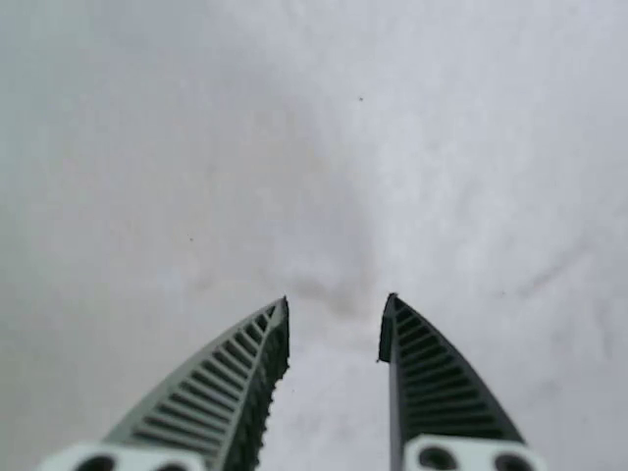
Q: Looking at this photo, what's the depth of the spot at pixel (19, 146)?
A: 5.1 inches
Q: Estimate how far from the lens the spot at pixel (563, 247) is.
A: 5.4 inches
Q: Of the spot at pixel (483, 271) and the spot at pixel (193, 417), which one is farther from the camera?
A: the spot at pixel (483, 271)
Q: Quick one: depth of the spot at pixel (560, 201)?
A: 5.3 inches
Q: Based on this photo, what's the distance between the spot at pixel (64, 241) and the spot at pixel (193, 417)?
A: 3.1 inches
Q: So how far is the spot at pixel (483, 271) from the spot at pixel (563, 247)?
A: 1.0 inches
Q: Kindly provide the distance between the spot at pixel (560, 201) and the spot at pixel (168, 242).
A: 4.7 inches
